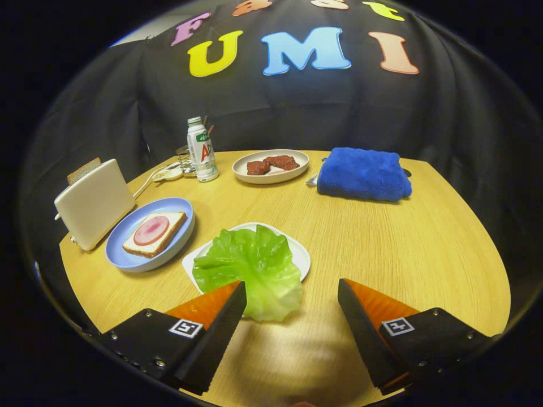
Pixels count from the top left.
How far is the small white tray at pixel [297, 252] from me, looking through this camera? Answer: Approximately 23.4 centimeters
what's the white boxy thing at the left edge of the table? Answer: It's a toaster with a slice of bread sticking out of the top.
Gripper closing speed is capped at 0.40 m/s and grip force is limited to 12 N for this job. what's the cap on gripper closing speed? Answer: The gripper closing speed is capped at 0.40 m/s.
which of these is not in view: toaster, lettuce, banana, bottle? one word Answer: Banana
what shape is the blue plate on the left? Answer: The blue plate is round.
